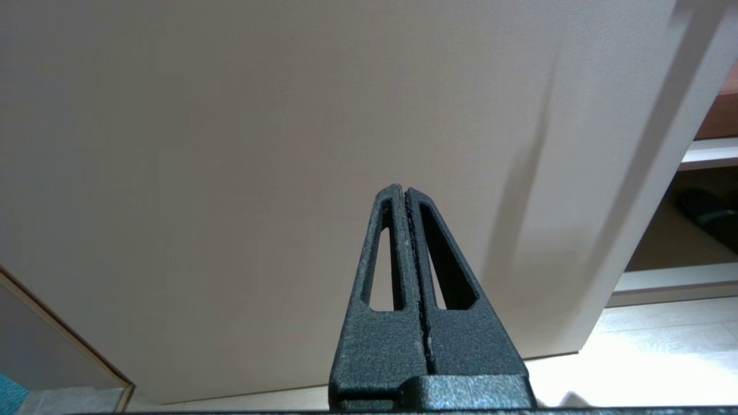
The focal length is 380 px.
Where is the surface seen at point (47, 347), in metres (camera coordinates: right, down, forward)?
(-0.596, 0.252, 0.701)

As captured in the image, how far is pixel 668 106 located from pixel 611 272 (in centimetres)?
29.2

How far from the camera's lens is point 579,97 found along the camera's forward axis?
0.423 metres

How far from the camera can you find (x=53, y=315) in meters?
0.610

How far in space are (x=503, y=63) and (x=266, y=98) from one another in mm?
253

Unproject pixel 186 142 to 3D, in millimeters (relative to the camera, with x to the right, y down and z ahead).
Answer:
(-205, -80, 425)

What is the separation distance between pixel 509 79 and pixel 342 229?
277mm

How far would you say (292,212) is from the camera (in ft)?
1.634

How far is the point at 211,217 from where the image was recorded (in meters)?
0.495

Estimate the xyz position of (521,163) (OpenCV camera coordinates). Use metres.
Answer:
(0.193, -0.062, 0.472)

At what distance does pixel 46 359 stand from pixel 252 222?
0.597m

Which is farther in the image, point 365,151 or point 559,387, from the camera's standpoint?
point 559,387

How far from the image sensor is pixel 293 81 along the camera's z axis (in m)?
0.391

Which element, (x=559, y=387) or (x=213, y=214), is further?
(x=559, y=387)

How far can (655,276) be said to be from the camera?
0.856 metres

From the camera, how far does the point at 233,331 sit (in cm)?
65.2

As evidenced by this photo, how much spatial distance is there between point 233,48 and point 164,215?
244 millimetres

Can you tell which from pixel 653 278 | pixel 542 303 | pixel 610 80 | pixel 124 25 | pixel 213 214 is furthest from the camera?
pixel 653 278

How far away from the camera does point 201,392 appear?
0.779m

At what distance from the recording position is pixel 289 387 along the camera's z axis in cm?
78.9

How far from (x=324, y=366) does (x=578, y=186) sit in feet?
1.810

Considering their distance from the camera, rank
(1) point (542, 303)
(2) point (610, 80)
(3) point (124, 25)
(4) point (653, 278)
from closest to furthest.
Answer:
(3) point (124, 25) < (2) point (610, 80) < (1) point (542, 303) < (4) point (653, 278)
